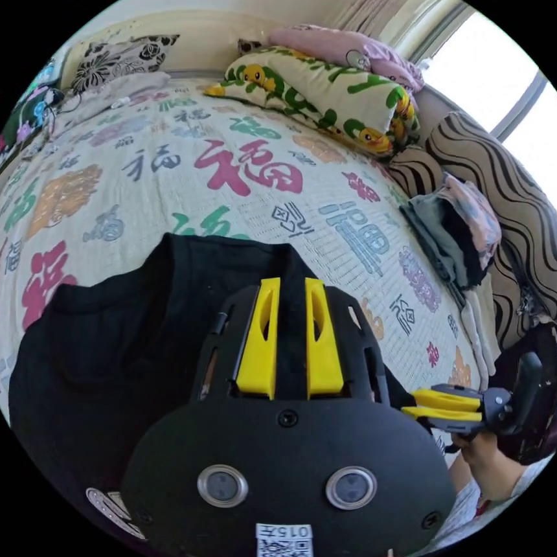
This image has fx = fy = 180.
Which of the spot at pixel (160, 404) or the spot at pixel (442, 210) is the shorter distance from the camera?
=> the spot at pixel (160, 404)
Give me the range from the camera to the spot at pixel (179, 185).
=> 24.8 cm
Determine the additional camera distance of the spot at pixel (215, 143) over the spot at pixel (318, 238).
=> 4.5 cm
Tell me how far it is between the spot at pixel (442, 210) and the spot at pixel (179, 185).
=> 70.9 cm
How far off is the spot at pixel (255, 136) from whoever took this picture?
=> 39.9 cm
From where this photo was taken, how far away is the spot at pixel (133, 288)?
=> 16.2 cm
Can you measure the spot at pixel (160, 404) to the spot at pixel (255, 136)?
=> 56.5 cm
